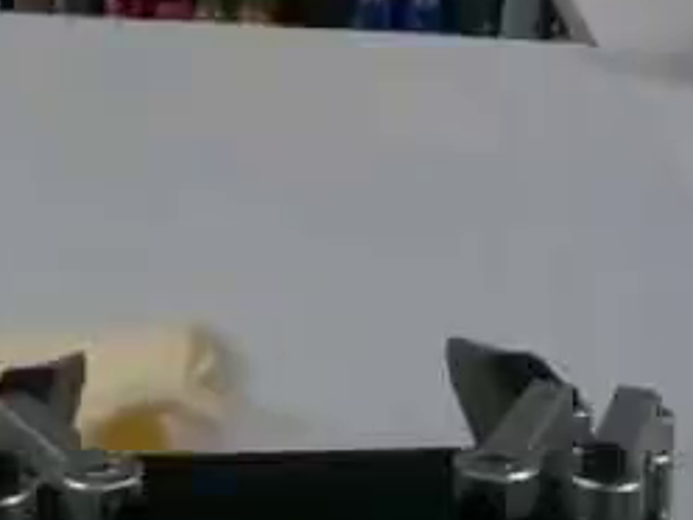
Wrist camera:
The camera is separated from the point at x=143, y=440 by 340 mm.
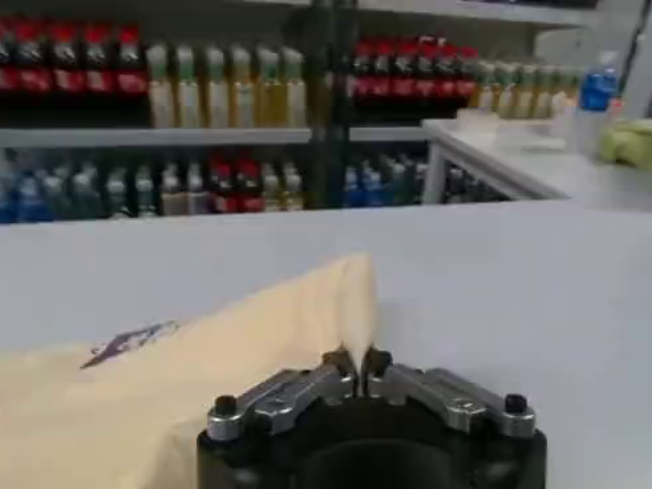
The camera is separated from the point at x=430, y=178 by 1233 mm.
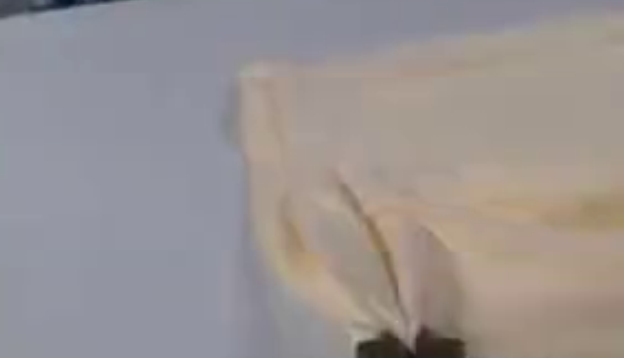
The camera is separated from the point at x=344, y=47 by 467 mm.
